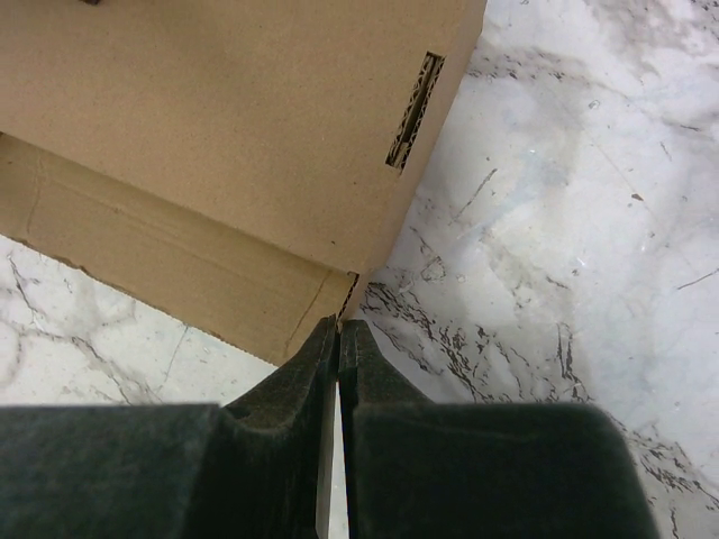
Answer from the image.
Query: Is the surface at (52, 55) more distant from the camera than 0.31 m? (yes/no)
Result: No.
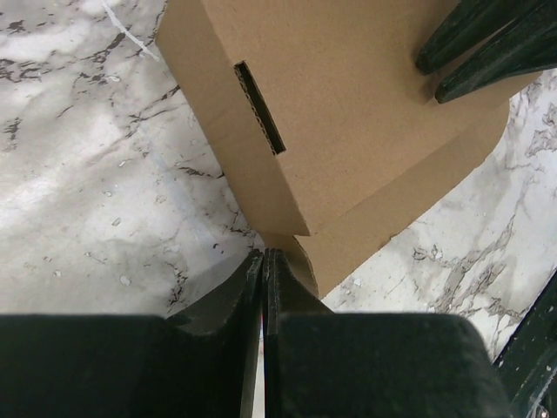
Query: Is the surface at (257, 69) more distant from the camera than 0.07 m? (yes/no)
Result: Yes.
